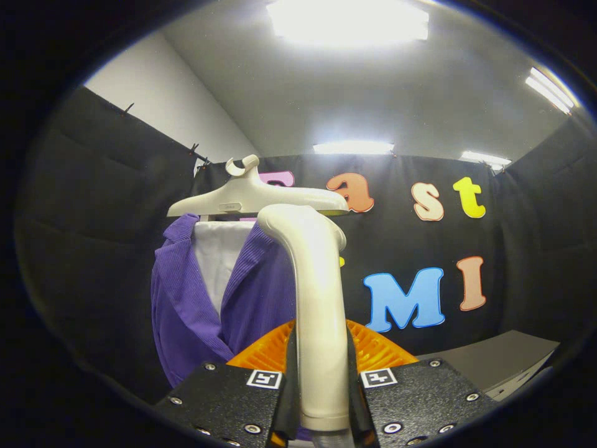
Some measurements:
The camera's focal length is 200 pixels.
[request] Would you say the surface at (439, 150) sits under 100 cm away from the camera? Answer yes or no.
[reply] no
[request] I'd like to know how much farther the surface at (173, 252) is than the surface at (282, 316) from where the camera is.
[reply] 4.4 cm
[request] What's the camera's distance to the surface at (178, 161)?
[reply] 112.1 cm
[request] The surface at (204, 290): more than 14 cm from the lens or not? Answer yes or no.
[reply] yes
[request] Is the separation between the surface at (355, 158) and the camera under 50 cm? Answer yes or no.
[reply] no
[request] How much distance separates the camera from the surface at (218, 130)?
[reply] 240.6 cm
